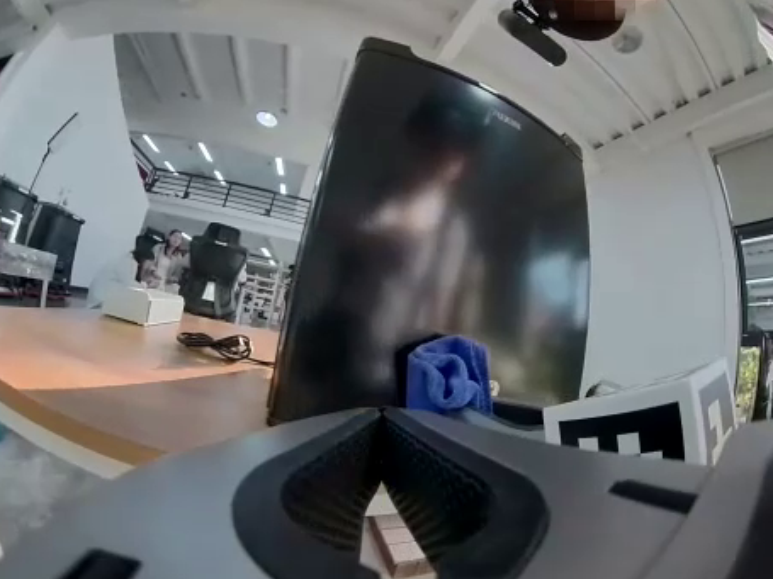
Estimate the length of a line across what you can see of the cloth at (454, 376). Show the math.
Real size ≈ 7.6 cm
Endpoints: (406, 376), (490, 376)
Apparent size = 490 - 406 = 84 px
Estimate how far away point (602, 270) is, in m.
2.015
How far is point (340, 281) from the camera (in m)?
0.227
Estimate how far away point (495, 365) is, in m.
0.268
